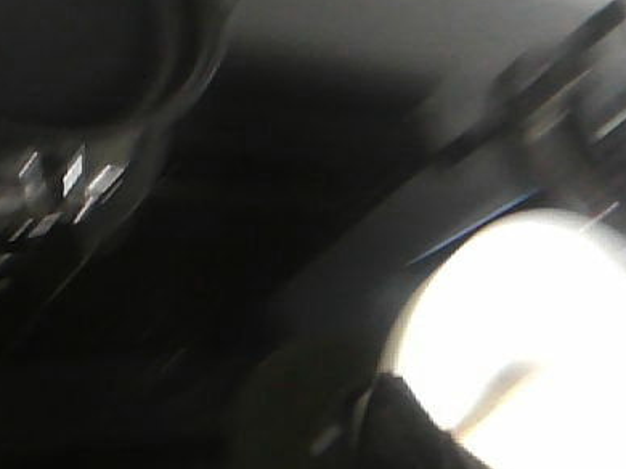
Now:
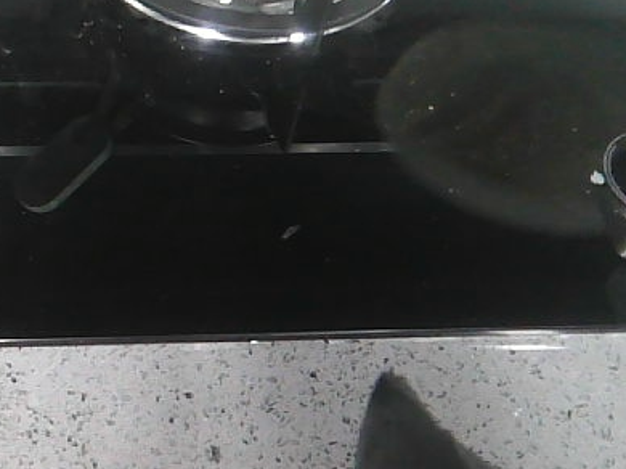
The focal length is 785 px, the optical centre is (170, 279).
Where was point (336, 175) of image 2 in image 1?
out of view
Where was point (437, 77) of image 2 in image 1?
[174, 327]
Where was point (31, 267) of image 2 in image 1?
out of view
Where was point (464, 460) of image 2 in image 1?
on the gripper
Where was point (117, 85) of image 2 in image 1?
out of view
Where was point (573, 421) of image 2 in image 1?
out of view
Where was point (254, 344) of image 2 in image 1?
out of view
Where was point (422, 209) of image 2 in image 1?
out of view
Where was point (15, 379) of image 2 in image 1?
out of view
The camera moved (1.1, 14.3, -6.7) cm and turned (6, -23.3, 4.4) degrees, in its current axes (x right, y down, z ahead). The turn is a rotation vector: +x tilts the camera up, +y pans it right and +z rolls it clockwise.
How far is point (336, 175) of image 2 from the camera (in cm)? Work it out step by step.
In image 1: out of view, so can't triangulate
Depth by eye ≈ 33.7 cm
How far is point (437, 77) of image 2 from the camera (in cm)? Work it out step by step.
In image 1: (174, 327)
Lens distortion: small
Without the rotation = (174, 327) rotated by (-6, 23.3, -4.4) degrees = (523, 406)
Shift in y = 406 − 77 = 329 px
Pixels from centre = 406 − 279 = 127 px
Depth = (focal length × move down − pixels from centre × move ahead) ÷ shift = (785 × 14.3 − 127 × (-6.7)) ÷ 329 = (11225.5 − (-850.9)) ÷ 329 = 12076.4 ÷ 329 = 36.7 cm
